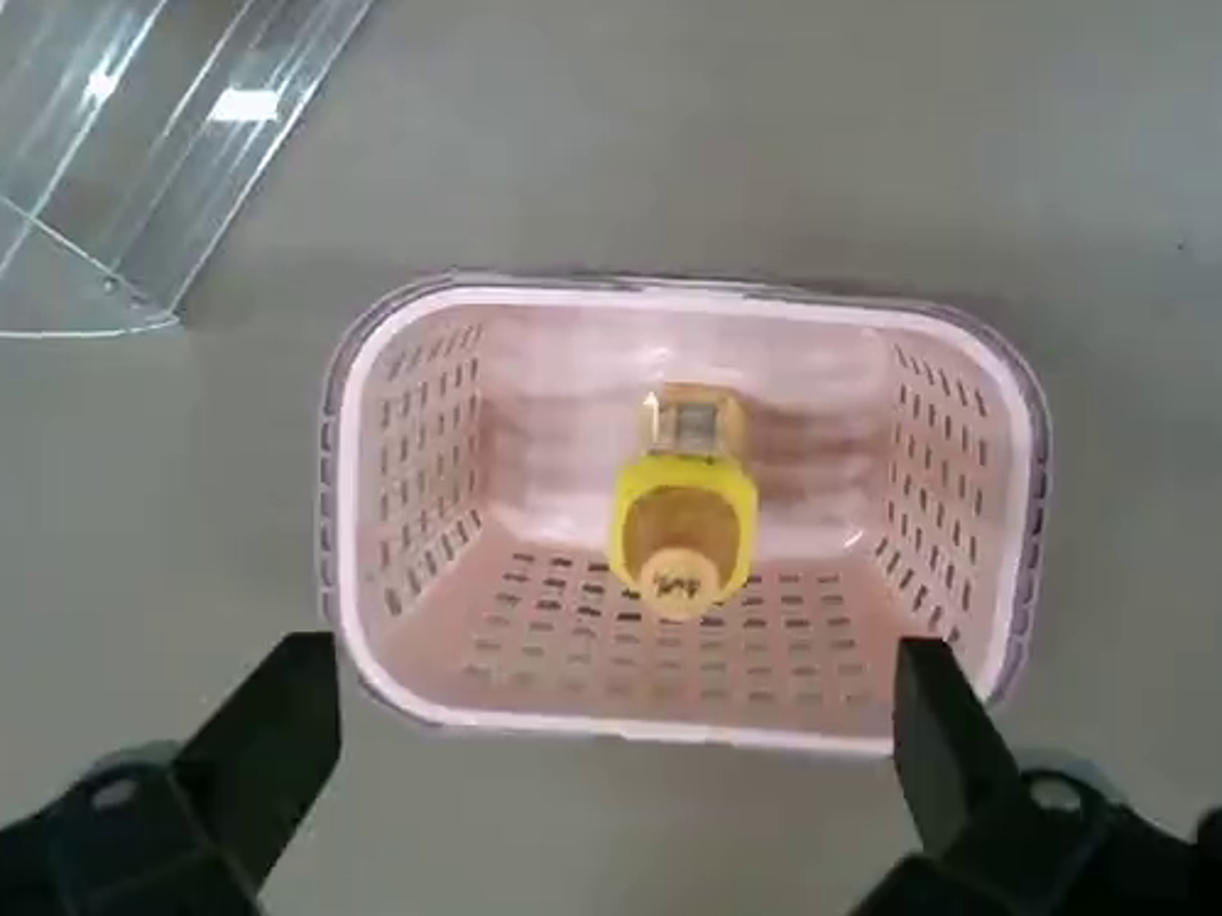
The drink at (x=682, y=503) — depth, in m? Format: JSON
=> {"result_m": 0.377}
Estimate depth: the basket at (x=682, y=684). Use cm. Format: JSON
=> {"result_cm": 44.5}
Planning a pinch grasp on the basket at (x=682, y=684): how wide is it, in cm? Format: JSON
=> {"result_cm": 20.2}
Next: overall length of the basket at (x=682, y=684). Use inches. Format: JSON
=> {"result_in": 11.8}
